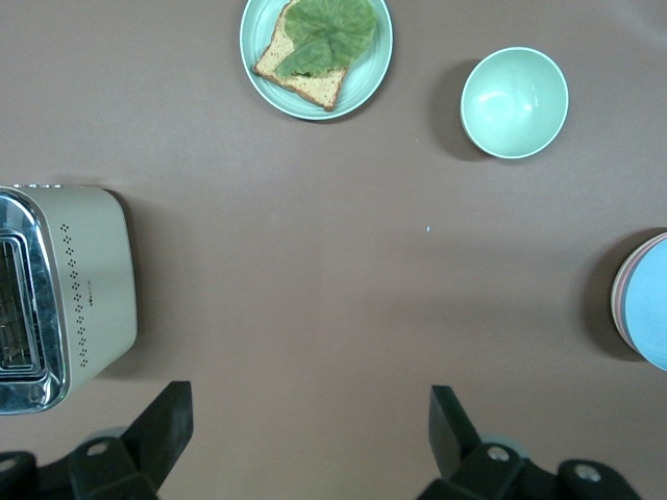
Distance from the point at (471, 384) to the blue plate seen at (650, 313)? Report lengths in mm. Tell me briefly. The 3D distance between the blue plate seen at (650, 313) and the point at (471, 384) comes to 260mm.
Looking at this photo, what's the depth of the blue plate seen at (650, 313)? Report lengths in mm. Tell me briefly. The camera is separated from the blue plate seen at (650, 313) by 538mm.
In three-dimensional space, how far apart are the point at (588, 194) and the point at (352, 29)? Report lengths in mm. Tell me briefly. Between the point at (588, 194) and the point at (352, 29), the distance is 398mm.
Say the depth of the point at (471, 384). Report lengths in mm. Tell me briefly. In this image, the depth of the point at (471, 384) is roughly 617mm.
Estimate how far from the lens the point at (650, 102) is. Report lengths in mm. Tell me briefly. The range from the camera to the point at (650, 102) is 552mm.
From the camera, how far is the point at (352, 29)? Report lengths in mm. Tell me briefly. The point at (352, 29) is at a depth of 515mm.
